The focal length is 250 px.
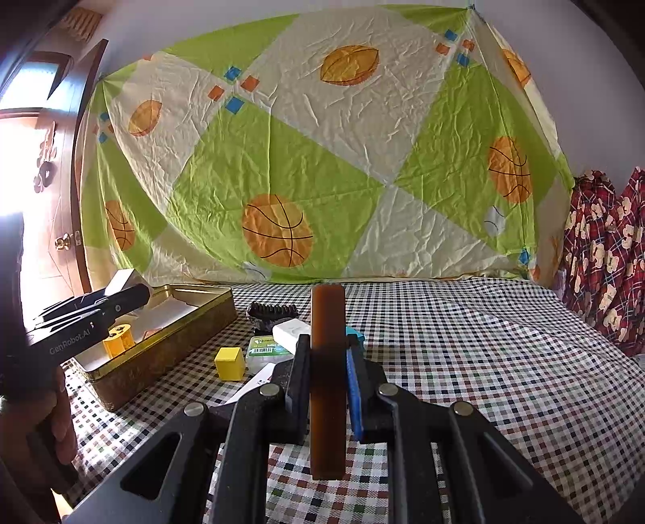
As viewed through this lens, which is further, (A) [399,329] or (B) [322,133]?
(B) [322,133]

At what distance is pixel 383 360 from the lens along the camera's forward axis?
0.267 metres

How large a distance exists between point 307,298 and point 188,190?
381 millimetres

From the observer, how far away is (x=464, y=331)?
0.303m

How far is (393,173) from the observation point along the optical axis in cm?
45.4

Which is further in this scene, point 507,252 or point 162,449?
point 507,252

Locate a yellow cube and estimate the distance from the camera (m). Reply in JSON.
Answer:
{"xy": [230, 363], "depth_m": 0.235}

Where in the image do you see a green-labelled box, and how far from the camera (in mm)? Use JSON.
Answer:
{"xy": [268, 349], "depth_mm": 261}

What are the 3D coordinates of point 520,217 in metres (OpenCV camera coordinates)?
(0.447, -0.139, 0.425)

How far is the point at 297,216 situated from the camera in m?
0.495

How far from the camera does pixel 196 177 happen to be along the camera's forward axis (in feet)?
1.593

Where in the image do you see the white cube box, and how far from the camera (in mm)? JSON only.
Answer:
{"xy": [121, 280], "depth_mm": 161}

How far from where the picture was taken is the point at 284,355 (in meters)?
0.251

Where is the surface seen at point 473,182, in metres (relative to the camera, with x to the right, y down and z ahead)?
(0.317, -0.203, 0.436)

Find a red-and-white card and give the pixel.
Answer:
(258, 381)

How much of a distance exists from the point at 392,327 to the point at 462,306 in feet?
0.469

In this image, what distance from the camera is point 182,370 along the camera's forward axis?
252mm

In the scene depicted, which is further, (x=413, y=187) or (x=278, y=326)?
(x=413, y=187)

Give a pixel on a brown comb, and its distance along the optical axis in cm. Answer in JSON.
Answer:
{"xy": [329, 387], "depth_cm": 9.9}

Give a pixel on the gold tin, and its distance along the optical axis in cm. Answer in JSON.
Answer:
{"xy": [161, 359], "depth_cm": 24.2}

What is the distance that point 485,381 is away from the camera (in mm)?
201

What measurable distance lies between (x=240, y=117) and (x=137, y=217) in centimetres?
39.8

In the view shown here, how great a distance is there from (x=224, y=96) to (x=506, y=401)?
0.726 meters
